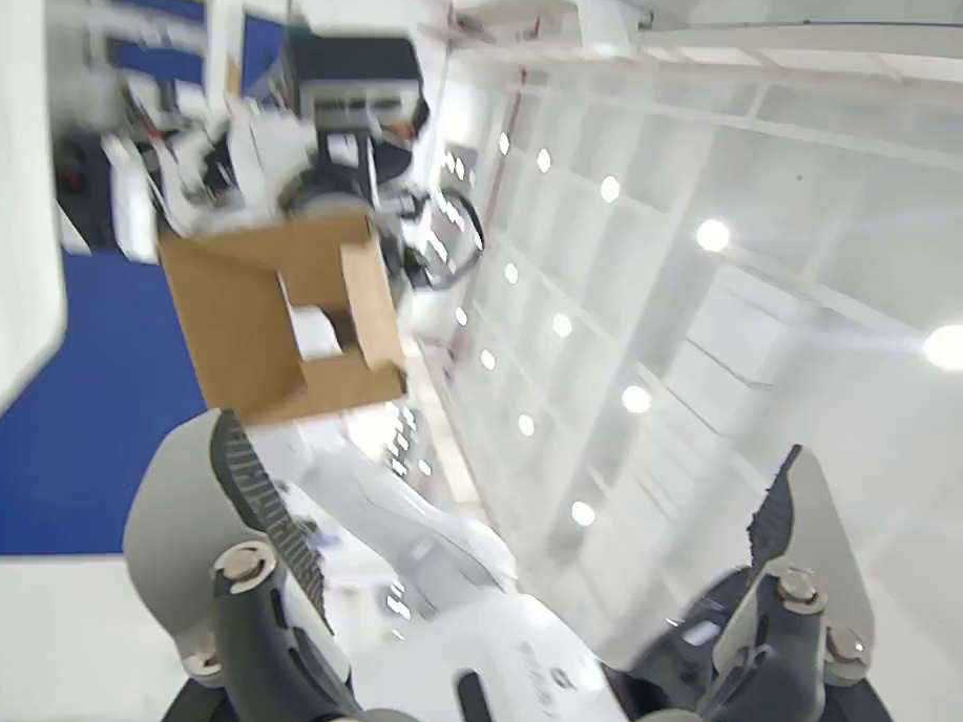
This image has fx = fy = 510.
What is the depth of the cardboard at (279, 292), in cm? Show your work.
Real size ~ 7.8 cm
Endpoints: (266, 225), (303, 417)
Apparent size = sqrt((303 - 266)**2 + (417 - 225)**2) = 196 px
Depth = focal length * real size / apparent size = 510 * 7.8 / 196 = 20.3 cm
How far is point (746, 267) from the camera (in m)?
5.382
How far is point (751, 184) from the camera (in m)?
5.428
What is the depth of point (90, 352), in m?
0.936
